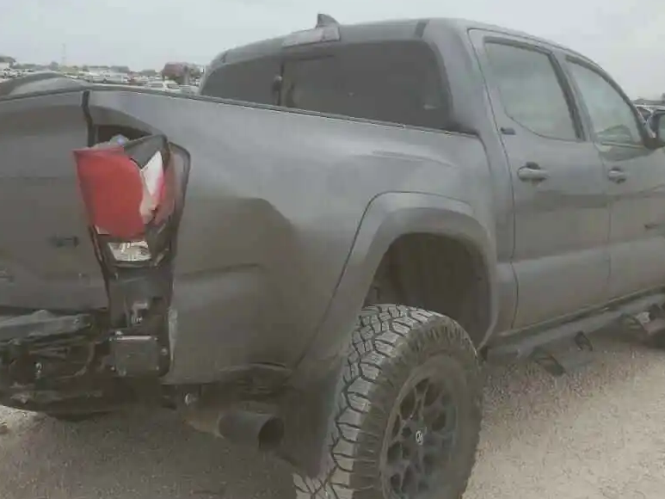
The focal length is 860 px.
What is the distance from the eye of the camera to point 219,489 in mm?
3756

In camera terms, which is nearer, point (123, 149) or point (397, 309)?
point (123, 149)

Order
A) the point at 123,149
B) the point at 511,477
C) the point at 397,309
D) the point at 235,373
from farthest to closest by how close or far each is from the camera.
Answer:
the point at 511,477 > the point at 397,309 > the point at 235,373 > the point at 123,149

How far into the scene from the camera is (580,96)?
15.6ft

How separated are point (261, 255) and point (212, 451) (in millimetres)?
1798

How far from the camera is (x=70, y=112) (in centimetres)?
239

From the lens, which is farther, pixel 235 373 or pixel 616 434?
pixel 616 434

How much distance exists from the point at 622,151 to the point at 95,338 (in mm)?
3494

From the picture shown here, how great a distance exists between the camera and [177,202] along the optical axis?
2.40 meters

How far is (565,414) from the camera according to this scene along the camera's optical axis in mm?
4829

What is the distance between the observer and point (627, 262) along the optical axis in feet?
16.1

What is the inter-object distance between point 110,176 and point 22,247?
0.45 m

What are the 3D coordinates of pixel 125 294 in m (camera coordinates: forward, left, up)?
(2.38, 0.58, -0.13)

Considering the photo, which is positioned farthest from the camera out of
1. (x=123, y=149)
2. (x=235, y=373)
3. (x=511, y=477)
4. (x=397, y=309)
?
(x=511, y=477)

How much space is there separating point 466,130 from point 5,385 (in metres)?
2.22

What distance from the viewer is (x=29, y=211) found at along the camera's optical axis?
8.21 ft

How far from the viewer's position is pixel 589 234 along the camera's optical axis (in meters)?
4.49

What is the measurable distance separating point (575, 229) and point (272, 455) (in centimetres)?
210

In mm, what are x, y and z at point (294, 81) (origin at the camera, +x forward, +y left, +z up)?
(4346, 192, 855)

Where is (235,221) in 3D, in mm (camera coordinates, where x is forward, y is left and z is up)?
(2558, 290, 83)

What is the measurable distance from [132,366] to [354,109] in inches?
82.8

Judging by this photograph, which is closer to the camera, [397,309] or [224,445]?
[397,309]

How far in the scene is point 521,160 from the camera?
3957 millimetres
